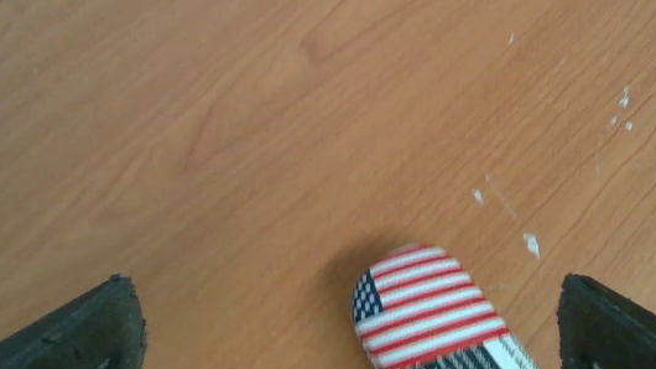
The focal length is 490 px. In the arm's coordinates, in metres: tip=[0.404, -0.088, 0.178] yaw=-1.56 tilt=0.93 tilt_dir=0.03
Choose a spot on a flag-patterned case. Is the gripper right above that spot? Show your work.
Flag-patterned case: at (451, 364)
Where the gripper would land: (359, 358)
Offset right in the picture ≈ 0.039 m
Offset up in the picture ≈ -0.005 m
Picture right, in the arm's axes = (cos(yaw), sin(yaw)) = (cos(-1.56), sin(-1.56)) = (0.011, -1.000)
Picture up, in the arm's axes = (-sin(yaw), cos(yaw)) = (1.000, 0.011)
Move = offset right × picture right + offset up × picture up = 0.039 × (0.011, -1.000) + (-0.005) × (1.000, 0.011) = (-0.005, -0.039) m
New position = tip + move = (0.404, -0.088) + (-0.005, -0.039) = (0.399, -0.127) m
Length of the move = √((-0.005)² + (-0.039)²) = 0.039 m
Lined up (within 0.02 m)? 0.039 ≥ 0.02, so no
